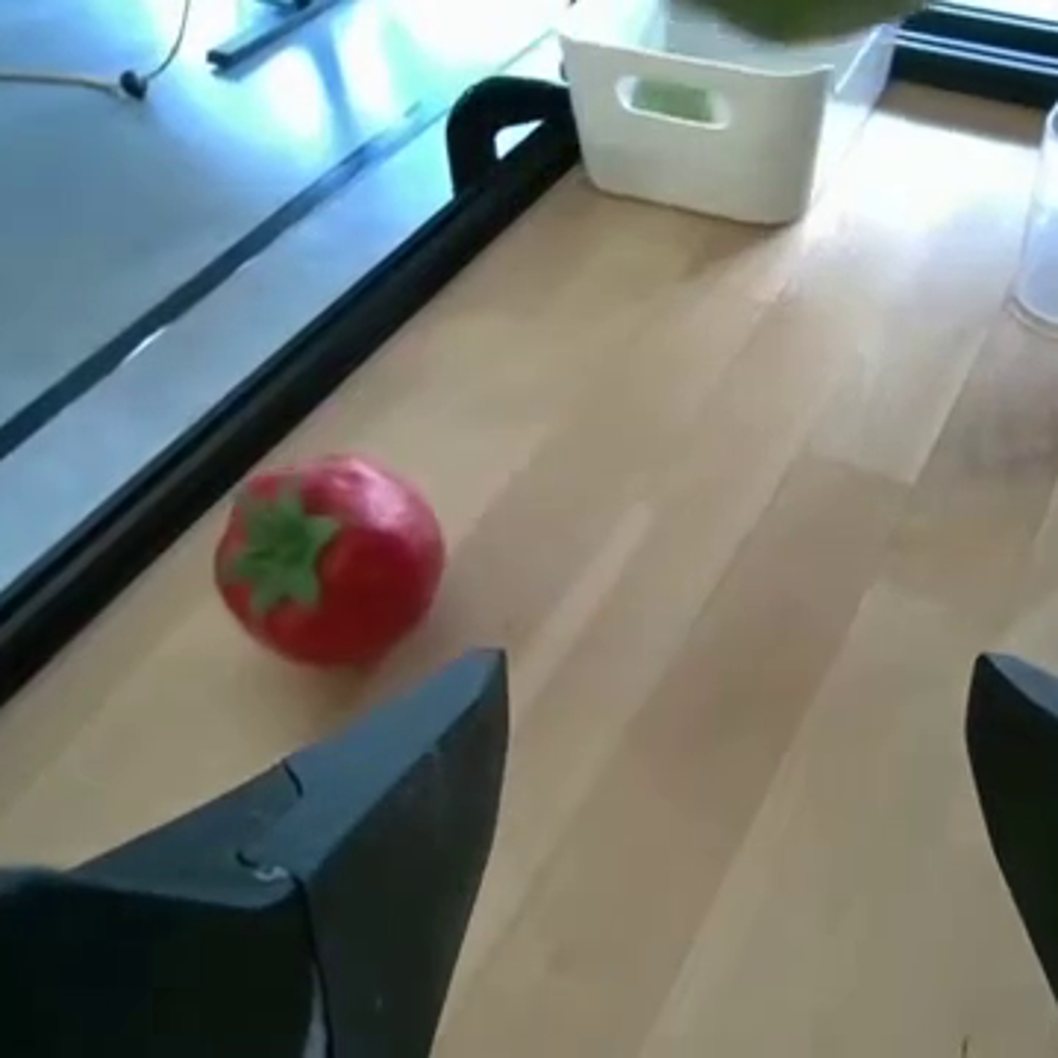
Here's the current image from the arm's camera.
the red tomato at (x=333, y=559) width estimate: 7.0 cm
depth reading for the red tomato at (x=333, y=559): 29.2 cm
